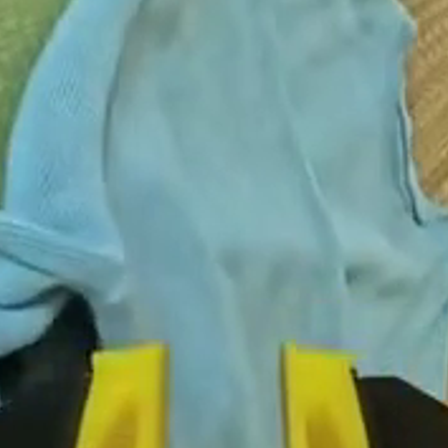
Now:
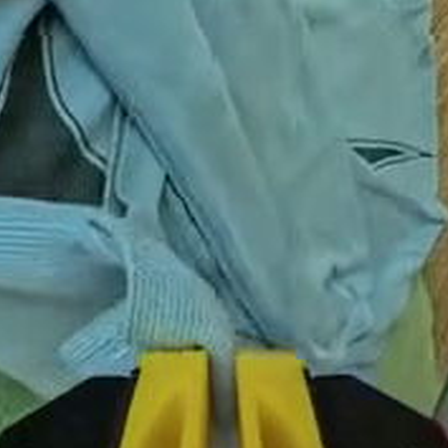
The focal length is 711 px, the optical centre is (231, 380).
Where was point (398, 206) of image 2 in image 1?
out of view
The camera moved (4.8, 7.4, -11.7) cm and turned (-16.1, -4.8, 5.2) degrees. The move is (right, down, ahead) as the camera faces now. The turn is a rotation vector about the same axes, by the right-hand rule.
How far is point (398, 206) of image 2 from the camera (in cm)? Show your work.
In image 1: out of view, so can't triangulate
Depth by eye ≈ 82.6 cm
